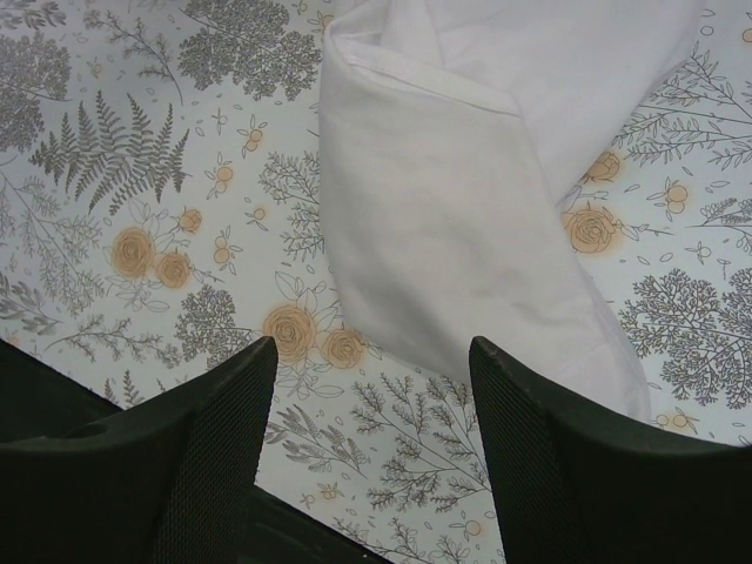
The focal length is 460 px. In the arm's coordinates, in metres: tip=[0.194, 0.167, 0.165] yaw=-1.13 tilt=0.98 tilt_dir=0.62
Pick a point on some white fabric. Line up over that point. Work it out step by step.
White fabric: pixel (465, 112)
Where the gripper would land: (432, 337)
Offset right in the image ≈ 0.025 m
Offset up in the image ≈ 0.121 m
Image right, in the arm's axes = (cos(yaw), sin(yaw)) = (cos(-1.13), sin(-1.13)) = (0.427, -0.904)
Image up, in the arm's axes = (-sin(yaw), cos(yaw)) = (0.904, 0.427)
Move = offset right × image right + offset up × image up = 0.025 × (0.427, -0.904) + 0.121 × (0.904, 0.427) = (0.120, 0.029) m
Goal = tip + move = (0.194, 0.167) + (0.120, 0.029) = (0.314, 0.196) m
Distance to move = √(0.120² + 0.029²) = 0.123 m
Lined up already (within 0.02 m)? 0.123 ≥ 0.02, so no
